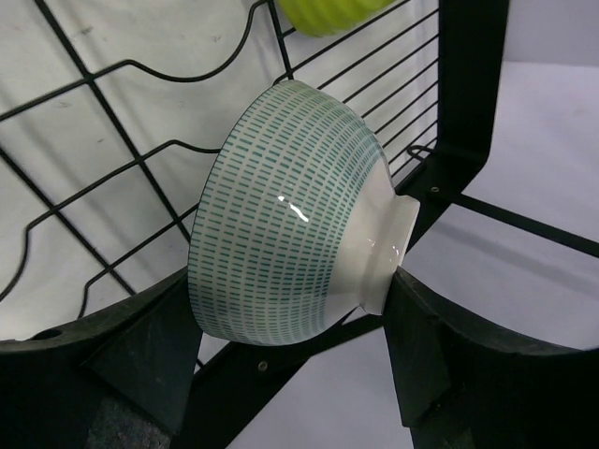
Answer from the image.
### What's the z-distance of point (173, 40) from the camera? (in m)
Its depth is about 0.17 metres.

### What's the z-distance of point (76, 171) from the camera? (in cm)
It's roughly 16 centimetres from the lens.

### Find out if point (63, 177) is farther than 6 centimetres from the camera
yes

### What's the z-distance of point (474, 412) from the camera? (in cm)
It's roughly 6 centimetres from the lens.

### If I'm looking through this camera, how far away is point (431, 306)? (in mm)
Point (431, 306) sits about 95 millimetres away.

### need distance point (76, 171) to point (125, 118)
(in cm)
Just about 3 centimetres.

